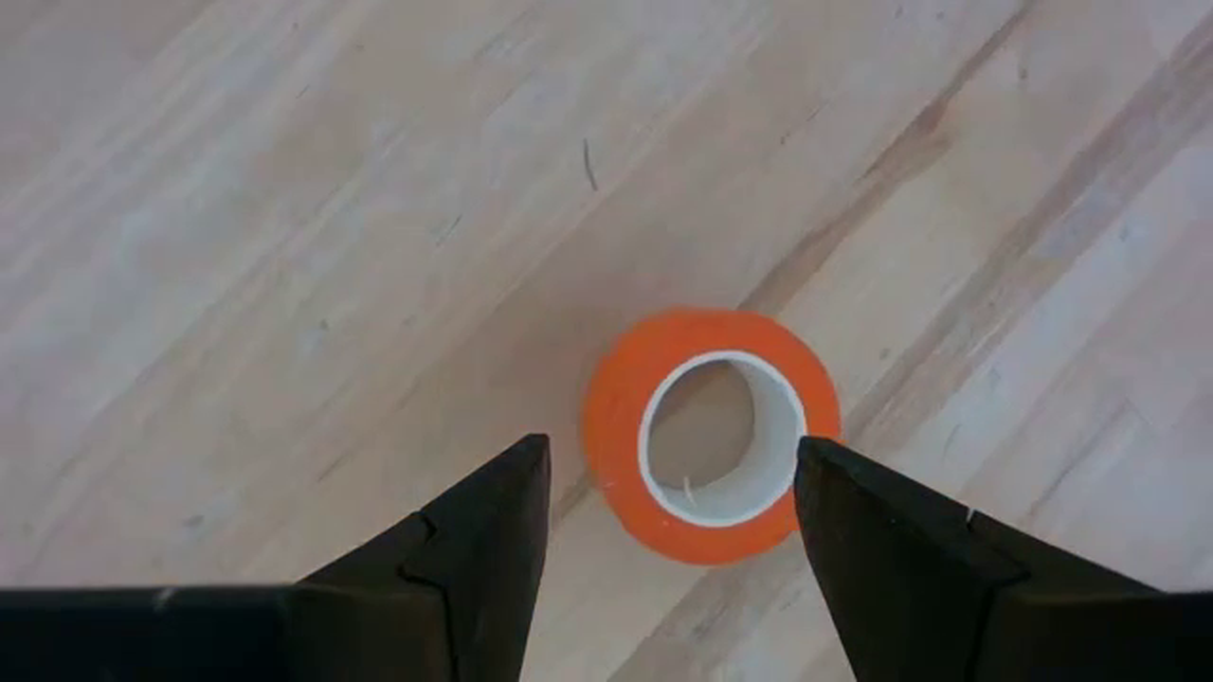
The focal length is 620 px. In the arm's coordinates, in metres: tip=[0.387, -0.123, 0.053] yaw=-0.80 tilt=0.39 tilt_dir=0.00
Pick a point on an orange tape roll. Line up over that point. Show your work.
Orange tape roll: at (713, 523)
Going straight down, the gripper lands at: (610, 416)
Gap right in the picture ≈ 0.025 m
Gap up in the picture ≈ -0.027 m
Picture right, in the arm's axes = (cos(yaw), sin(yaw)) = (cos(-0.80), sin(-0.80)) = (0.697, -0.717)
Picture up, in the arm's axes = (-sin(yaw), cos(yaw)) = (0.717, 0.697)
Move = gap right × picture right + gap up × picture up = 0.025 × (0.697, -0.717) + (-0.027) × (0.717, 0.697) = (-0.002, -0.037) m
Target = tip + move = (0.387, -0.123) + (-0.002, -0.037) = (0.385, -0.160) m
Length of the move = √((-0.002)² + (-0.037)²) = 0.037 m
Lined up before the move (within 0.02 m)? 0.037 ≥ 0.02, so no
